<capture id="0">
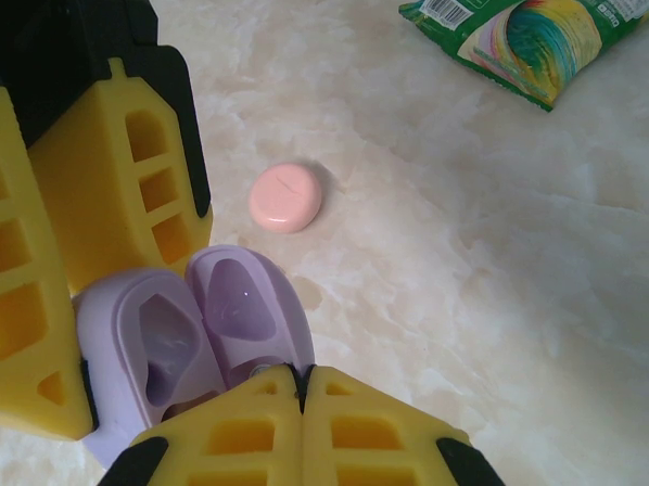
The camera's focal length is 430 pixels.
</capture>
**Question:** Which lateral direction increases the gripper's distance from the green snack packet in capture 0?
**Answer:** Left.

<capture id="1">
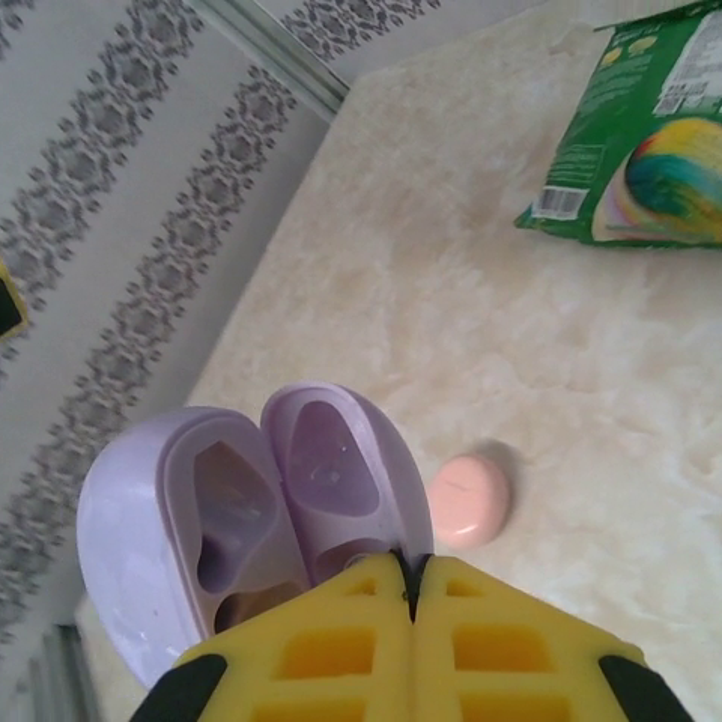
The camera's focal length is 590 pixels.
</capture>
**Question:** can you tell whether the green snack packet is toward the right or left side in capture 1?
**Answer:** Right.

